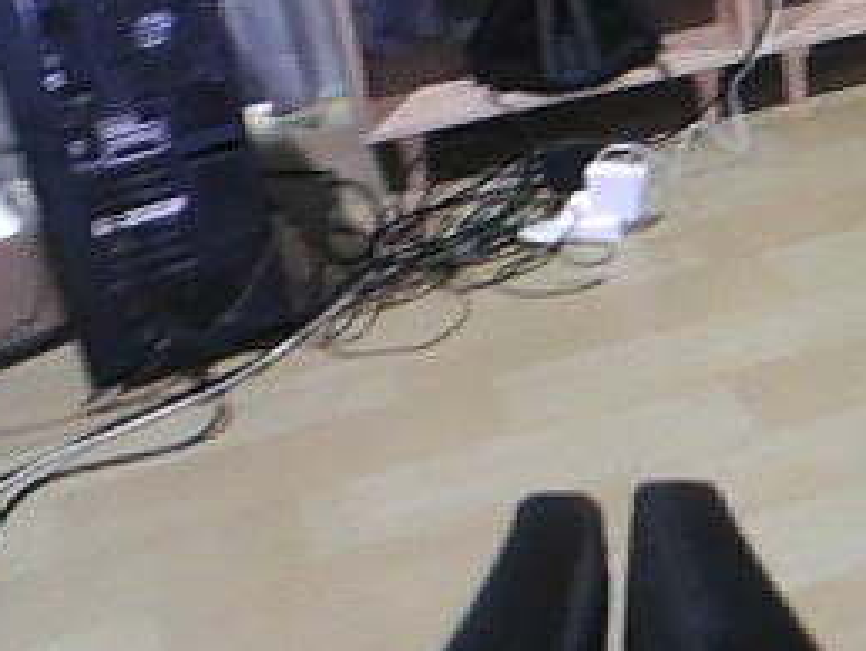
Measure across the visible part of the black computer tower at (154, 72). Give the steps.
Actual size ≈ 24.3 cm
Edges: (13, 117), (231, 49)
Apparent size = √((231 - 13)² + (117 - 49)²) = 228 px
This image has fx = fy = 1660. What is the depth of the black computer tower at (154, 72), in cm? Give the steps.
Depth = focal length × actual size / apparent size = 1660 × 24.3 / 228 = 176.9 cm
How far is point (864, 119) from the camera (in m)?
2.433
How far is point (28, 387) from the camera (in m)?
2.041
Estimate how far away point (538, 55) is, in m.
2.349
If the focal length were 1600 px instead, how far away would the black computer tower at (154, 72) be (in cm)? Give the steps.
Depth = focal length × actual size / apparent size = 1600 × 24.3 / 228 = 170.5 cm
